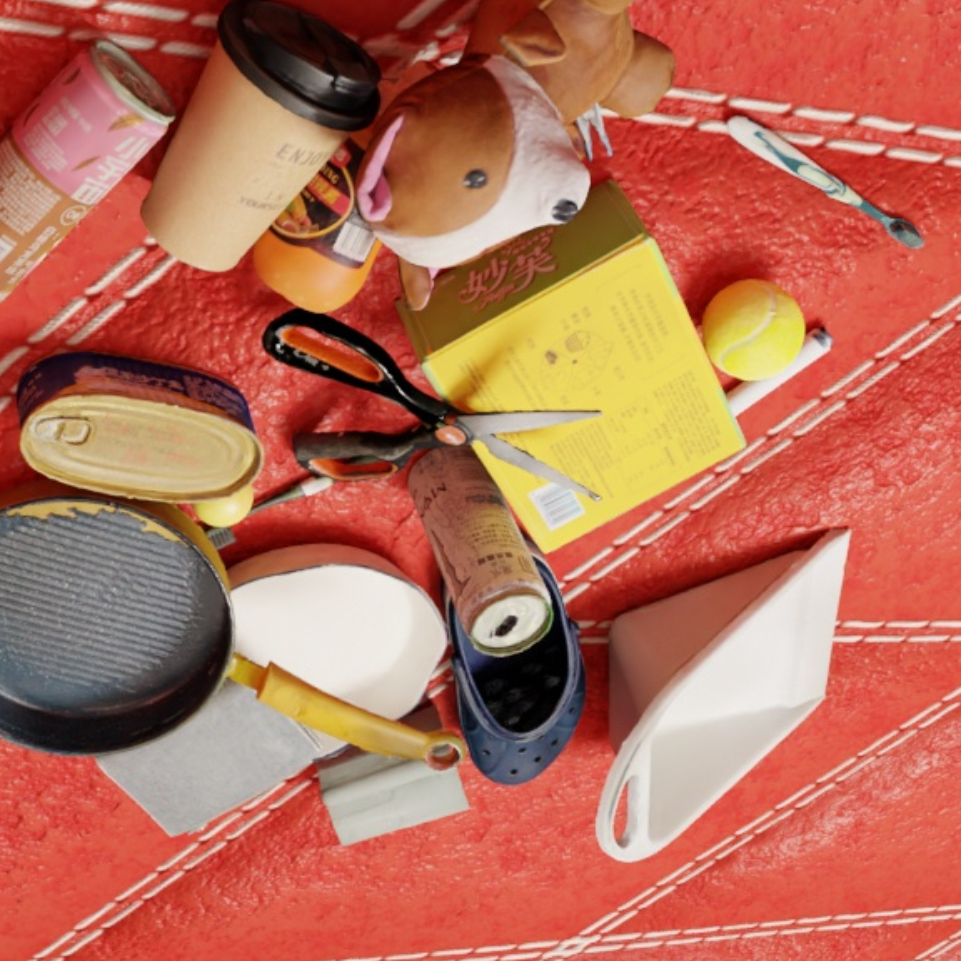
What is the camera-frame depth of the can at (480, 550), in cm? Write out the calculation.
Opposite edges: (442, 446), (521, 651)
True size parallel to the image plane ≈ 14.3 cm
Size in the image = √((521 − 442)² + (651 − 446)²) = 220 px
Focal length ≈ 1530 px
Distance from the camera = focal length × true size / size in the image = 1530 × 14.3 / 220 = 99.5 cm
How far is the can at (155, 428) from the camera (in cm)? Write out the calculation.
Opposite edges: (17, 411), (263, 451)
True size parallel to the image plane ≈ 15.0 cm
Size in the image = √((263 − 17)² + (451 − 411)²) = 249 px
Distance from the camera = focal length × true size / size in the image = 1530 × 15.0 / 249 = 92.2 cm
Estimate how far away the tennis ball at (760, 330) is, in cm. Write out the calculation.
Opposite edges: (700, 329), (806, 329)
True size parallel to the image plane ≈ 6.9 cm
Size in the image = 806 − 700 = 106 px
Distance from the camera = focal length × true size / size in the image = 1530 × 6.9 / 106 = 99.6 cm
